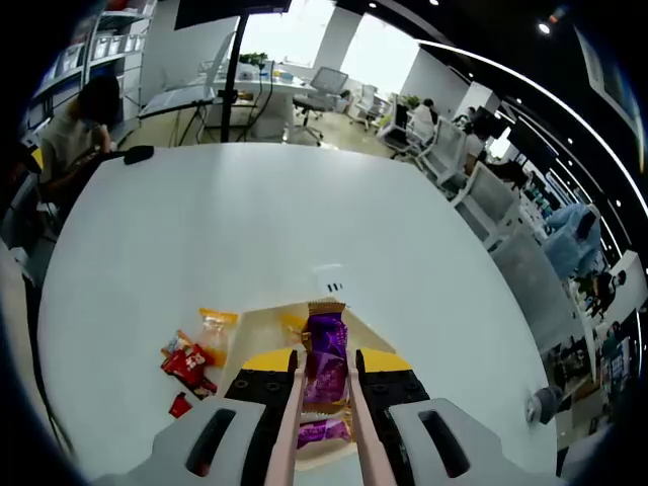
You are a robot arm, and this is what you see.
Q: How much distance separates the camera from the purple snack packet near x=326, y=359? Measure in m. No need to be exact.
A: 0.11 m
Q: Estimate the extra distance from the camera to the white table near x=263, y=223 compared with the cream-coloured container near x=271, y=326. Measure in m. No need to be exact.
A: 0.12 m
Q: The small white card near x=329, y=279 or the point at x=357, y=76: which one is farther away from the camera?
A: the point at x=357, y=76
